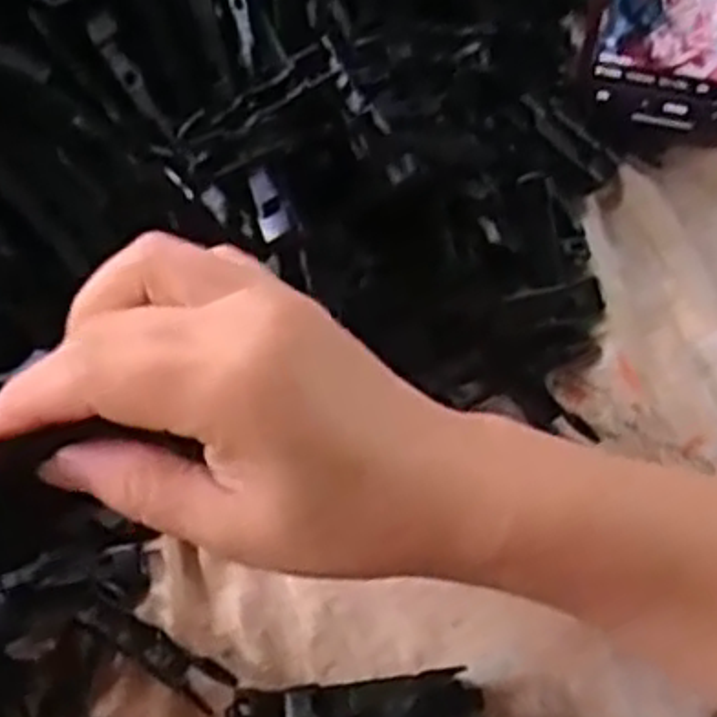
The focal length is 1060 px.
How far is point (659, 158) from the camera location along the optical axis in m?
0.438

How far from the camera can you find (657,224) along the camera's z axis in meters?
0.423

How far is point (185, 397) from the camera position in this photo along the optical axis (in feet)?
0.845

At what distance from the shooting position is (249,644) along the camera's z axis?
0.334 meters

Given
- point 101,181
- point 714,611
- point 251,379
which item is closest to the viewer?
point 251,379

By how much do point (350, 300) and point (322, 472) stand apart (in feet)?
0.360

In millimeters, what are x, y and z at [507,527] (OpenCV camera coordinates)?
(39, 45, 279)

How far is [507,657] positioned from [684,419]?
0.112 meters

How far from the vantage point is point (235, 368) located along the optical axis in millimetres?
260

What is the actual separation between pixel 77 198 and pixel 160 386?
4.10 inches

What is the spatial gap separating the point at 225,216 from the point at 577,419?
0.141 meters

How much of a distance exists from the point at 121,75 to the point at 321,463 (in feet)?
0.517

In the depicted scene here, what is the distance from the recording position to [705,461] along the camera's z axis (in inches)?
14.75

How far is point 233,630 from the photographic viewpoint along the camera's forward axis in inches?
13.22

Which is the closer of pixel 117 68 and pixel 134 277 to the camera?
pixel 134 277

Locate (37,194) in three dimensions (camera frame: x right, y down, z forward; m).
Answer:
(-0.100, -0.051, 0.333)

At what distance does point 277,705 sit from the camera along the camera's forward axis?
1.039ft

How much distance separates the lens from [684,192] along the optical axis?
0.433 meters

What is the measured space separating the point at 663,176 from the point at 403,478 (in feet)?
0.751

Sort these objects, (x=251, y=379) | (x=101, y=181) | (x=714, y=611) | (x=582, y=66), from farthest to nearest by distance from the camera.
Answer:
(x=582, y=66) > (x=101, y=181) > (x=714, y=611) > (x=251, y=379)

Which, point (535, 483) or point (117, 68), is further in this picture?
point (117, 68)

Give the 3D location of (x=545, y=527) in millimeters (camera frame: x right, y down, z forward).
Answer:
(50, 45, 281)

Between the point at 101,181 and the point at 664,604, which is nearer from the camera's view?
the point at 664,604
